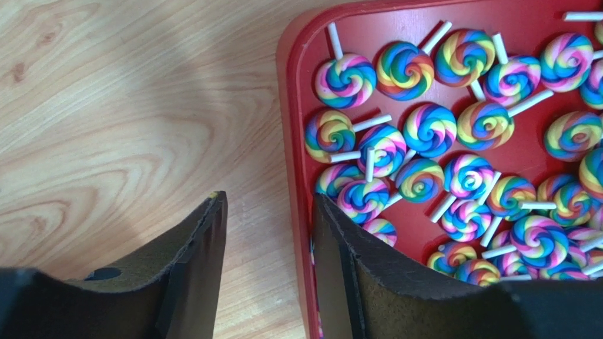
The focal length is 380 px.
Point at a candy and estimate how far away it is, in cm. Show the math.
Location: (431, 129)
Edge pixels: (416, 152), (444, 107)
Span in the image = sqrt((444 - 416)^2 + (152 - 107)^2) = 53 px
Real span ≈ 2.4 cm
Distance from the camera = focal length * real span / span in the image = 380 * 2.4 / 53 = 17.2 cm
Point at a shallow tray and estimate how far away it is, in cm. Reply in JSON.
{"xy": [295, 98], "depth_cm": 16.6}
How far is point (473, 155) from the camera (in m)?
0.189
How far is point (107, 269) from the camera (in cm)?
7.5
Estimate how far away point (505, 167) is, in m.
0.194
